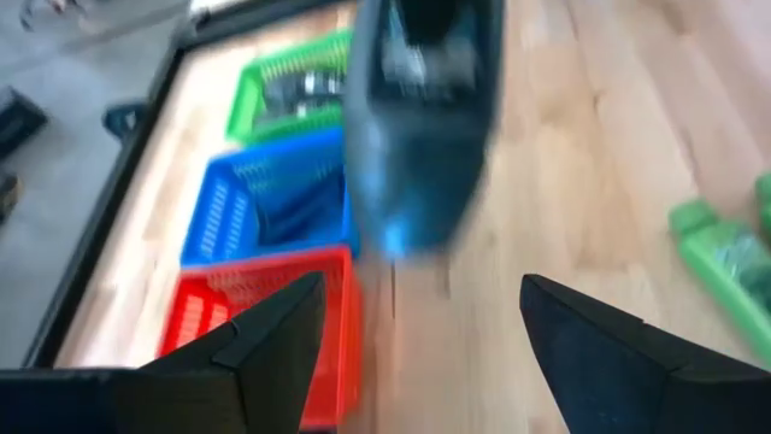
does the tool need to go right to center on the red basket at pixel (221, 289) no
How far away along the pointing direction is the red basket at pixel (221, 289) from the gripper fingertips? 7.5 inches
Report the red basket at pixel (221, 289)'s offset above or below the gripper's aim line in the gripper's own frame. down by 4.4 inches
